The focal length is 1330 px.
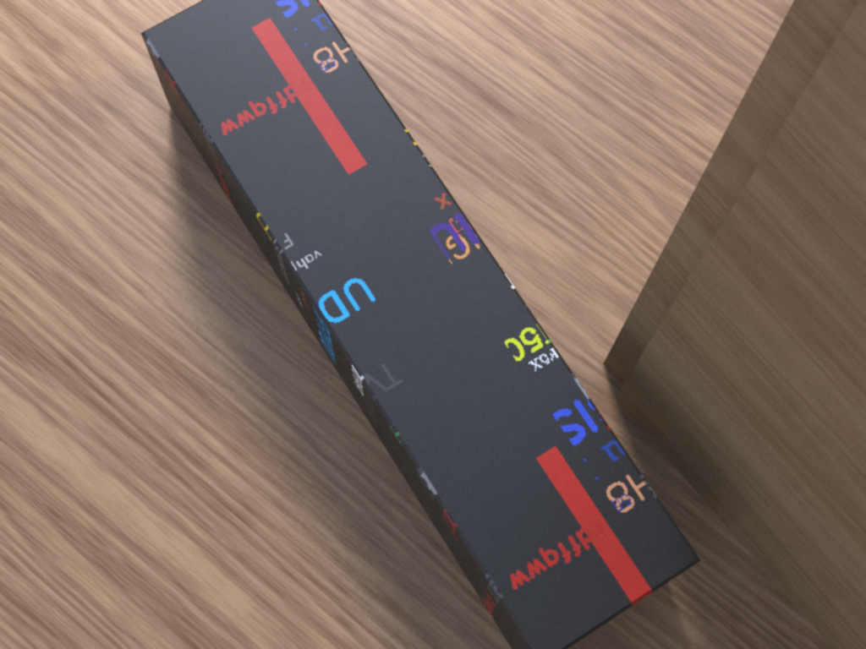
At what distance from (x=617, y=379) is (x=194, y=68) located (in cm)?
13.2

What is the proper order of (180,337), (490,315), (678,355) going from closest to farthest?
(678,355), (490,315), (180,337)

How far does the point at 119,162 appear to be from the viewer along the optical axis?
14.11 inches

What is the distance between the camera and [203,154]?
0.350 meters

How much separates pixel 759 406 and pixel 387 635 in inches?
4.49

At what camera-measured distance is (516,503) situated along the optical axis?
292 mm

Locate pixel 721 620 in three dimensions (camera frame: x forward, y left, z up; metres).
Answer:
(0.326, -0.071, -0.073)

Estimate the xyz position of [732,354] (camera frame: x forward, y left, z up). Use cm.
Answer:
(25.7, -5.8, -0.6)

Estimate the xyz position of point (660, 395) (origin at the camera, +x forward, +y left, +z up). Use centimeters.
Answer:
(31.0, -5.3, -1.6)

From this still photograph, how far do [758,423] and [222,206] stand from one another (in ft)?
0.519

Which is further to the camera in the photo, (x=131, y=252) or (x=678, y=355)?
(x=131, y=252)

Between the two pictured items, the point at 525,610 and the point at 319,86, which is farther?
the point at 319,86

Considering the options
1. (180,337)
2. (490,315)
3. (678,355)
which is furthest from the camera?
(180,337)

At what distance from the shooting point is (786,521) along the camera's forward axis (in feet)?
0.961

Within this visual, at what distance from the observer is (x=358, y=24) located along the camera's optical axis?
37.2 centimetres

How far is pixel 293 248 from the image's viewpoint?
1.013ft

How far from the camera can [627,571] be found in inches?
11.36

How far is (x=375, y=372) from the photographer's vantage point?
0.301 m

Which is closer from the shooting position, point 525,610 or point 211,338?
point 525,610

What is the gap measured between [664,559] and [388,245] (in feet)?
0.311

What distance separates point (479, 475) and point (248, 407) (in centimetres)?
7.4

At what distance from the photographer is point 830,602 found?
0.994 feet

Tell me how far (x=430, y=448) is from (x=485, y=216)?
0.084 m
